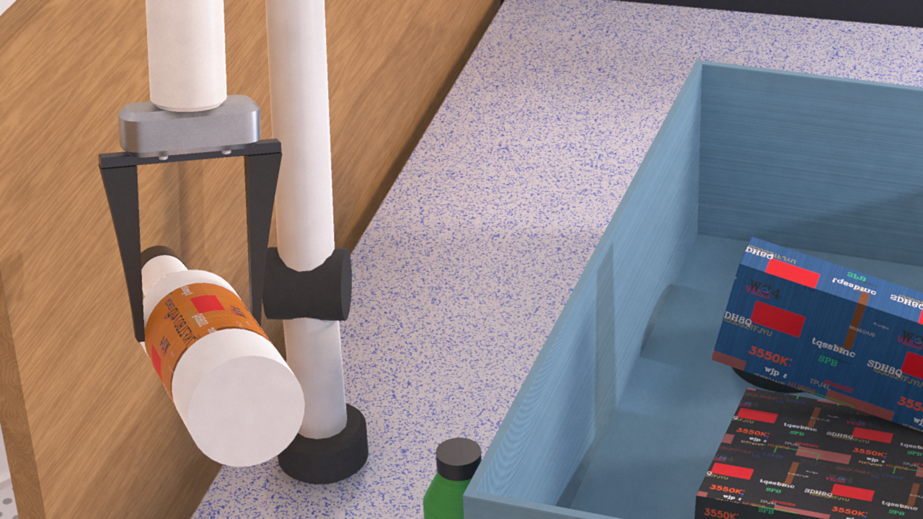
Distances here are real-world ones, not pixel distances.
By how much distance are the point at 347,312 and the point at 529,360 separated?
9.03 inches

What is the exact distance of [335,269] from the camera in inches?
58.80

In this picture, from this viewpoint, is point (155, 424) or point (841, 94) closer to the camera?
point (155, 424)

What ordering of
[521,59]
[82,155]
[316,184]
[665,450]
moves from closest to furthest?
1. [82,155]
2. [316,184]
3. [665,450]
4. [521,59]

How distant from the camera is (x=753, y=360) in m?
1.514

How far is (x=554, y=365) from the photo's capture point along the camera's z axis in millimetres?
1436

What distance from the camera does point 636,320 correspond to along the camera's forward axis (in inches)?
65.53

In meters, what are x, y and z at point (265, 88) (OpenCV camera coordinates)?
(-0.152, -0.133, 1.640)

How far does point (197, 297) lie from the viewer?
1.135 metres

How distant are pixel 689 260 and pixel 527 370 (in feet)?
0.679

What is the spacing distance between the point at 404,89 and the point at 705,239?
343 mm

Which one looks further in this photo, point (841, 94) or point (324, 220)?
point (841, 94)

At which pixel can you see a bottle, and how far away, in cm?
(217, 363), 105.2 cm

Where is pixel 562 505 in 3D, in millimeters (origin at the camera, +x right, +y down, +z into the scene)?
(73, 177, 1520)

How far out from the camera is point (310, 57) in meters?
1.444

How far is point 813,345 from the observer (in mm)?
1490

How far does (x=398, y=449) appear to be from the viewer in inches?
63.48

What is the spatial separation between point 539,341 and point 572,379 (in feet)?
0.777
